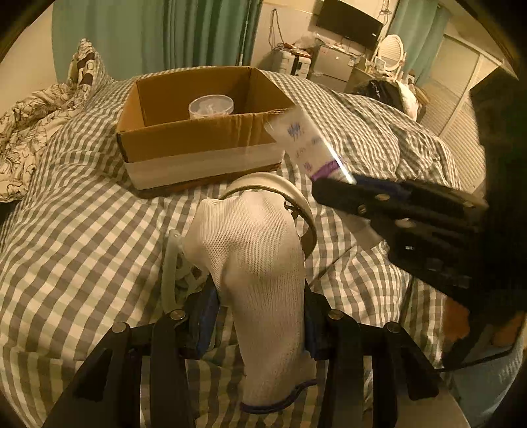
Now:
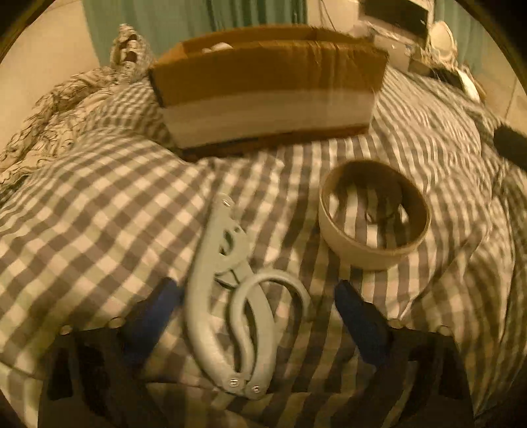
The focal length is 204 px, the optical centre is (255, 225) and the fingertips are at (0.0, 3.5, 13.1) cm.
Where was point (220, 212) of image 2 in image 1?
[172, 241]
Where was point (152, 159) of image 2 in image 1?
[122, 204]
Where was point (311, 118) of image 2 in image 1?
[234, 165]
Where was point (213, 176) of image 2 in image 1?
[163, 214]
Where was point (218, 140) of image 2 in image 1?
[165, 183]
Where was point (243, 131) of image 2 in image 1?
[184, 178]
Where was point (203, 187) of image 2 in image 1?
[158, 223]
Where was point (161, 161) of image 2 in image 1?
[128, 205]
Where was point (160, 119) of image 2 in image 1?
[117, 157]
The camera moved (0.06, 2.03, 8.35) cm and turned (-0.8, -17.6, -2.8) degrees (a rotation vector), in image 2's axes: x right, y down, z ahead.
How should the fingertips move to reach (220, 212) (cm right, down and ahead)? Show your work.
Match in image 1: (172, 241)
Lens distortion: small
Corrected for the turn = (172, 241) rotated by (0.8, 17.6, 2.8) degrees = (238, 235)
Disparity in y = 235 - 212 = 23 px
Pixels from centre = 235 - 225 = 10 px
Depth = (focal length × move down - pixels from centre × move ahead) / disparity = (204 × 2.03 - 10 × 8.35) / 23 = (414.12 - 83.5) / 23 = 330.62 / 23 = 14.4 cm
Right of the camera = (x - centre x) × depth / focal length = (220 - 255) × 14.4 / 204 = -2.5 cm
Down from the camera = (y - centre y) × depth / focal length = (212 - 225) × 14.4 / 204 = -0.9 cm
From the fingertips = (right, down, depth) - fingertips = (-2.5, -0.9, 14.4) - (0.0, 3.5, 13.1) = (-2.5, -4.4, 1.3) cm
Between the fingers? no
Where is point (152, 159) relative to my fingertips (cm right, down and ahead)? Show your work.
Match in image 1: (122, 204)
Lens distortion: too large to triangulate
Depth by eye ≈ 14.0 cm
Right of the camera ≈ -8.2 cm
Down from the camera ≈ -5.2 cm
From the fingertips = (right, down, depth) - fingertips = (-8.2, -5.2, 14.0) - (0.0, 3.5, 13.1) = (-8.2, -8.7, 0.9) cm
Between the fingers? no
